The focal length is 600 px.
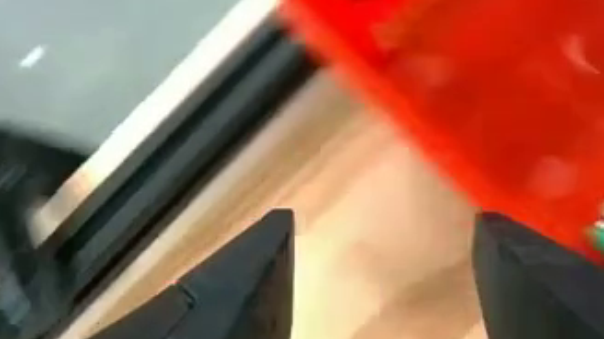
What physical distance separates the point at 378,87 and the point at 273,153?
71mm

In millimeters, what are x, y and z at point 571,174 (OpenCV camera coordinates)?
(80, 1, 172)

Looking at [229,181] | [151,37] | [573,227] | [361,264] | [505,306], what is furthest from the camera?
[151,37]

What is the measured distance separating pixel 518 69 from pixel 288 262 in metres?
0.131

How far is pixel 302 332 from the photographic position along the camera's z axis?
19.5 centimetres

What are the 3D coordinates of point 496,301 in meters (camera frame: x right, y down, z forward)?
(0.031, 0.021, 0.094)

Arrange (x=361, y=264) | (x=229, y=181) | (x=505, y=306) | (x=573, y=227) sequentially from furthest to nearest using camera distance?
(x=229, y=181), (x=361, y=264), (x=573, y=227), (x=505, y=306)

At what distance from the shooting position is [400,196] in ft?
0.637

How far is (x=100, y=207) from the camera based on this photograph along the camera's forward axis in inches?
8.57

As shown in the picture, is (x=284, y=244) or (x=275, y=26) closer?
(x=284, y=244)

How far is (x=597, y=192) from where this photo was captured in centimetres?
16.9

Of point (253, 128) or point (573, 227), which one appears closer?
point (573, 227)

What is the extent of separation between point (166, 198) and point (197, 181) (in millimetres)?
12

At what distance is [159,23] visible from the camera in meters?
1.192

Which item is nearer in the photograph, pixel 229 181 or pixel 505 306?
pixel 505 306

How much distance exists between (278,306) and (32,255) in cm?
15.5

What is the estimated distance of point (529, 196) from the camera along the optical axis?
175mm

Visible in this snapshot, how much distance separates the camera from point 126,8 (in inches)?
48.62

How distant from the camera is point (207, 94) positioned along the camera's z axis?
0.211 meters

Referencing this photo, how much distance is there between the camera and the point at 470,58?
7.56 inches

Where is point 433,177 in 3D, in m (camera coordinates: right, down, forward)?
(0.043, 0.003, 0.192)

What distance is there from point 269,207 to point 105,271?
0.213 feet

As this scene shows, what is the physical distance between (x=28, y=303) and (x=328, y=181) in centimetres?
10.8
